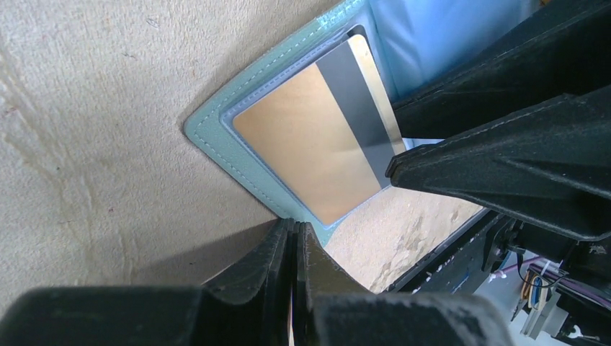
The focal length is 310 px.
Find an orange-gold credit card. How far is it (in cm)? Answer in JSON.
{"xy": [319, 129], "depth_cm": 12.9}
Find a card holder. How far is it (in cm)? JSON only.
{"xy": [393, 19], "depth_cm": 12.3}
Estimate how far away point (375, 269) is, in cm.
23.6
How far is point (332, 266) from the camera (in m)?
0.088
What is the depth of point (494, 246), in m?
0.402
